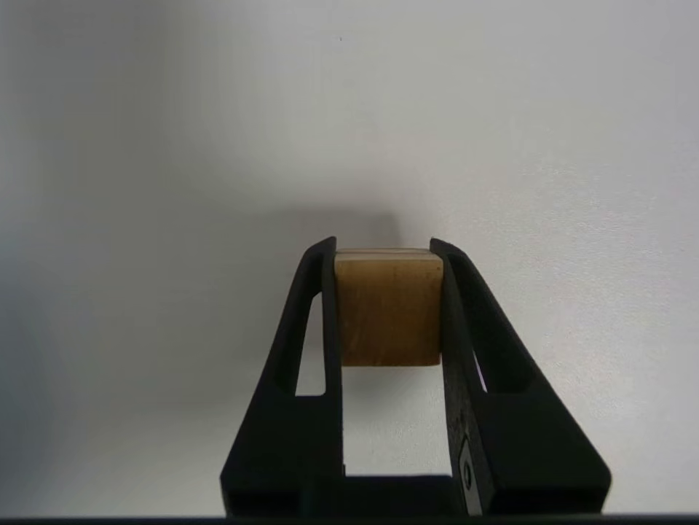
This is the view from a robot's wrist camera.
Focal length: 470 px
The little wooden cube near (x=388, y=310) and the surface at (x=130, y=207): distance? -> The direct distance between the little wooden cube near (x=388, y=310) and the surface at (x=130, y=207) works out to 9 cm.
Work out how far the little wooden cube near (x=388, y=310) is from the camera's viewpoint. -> Measured from the camera, the little wooden cube near (x=388, y=310) is 11 cm away.
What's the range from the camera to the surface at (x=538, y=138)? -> Looking through the camera, the surface at (x=538, y=138) is about 15 cm away.
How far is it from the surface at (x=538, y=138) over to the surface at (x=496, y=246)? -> In the real scene, the surface at (x=538, y=138) and the surface at (x=496, y=246) are separated by 4 cm, point to point.
